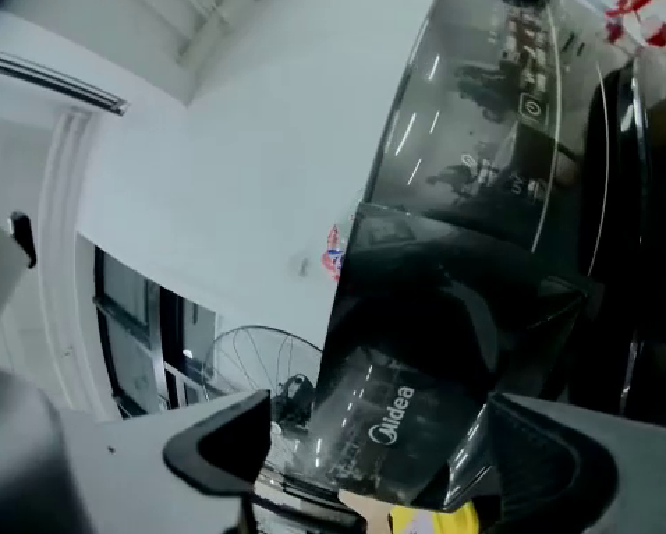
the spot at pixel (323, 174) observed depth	35.7 inches.
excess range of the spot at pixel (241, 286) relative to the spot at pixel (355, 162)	6.1 inches.
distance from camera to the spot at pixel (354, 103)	35.2 inches.
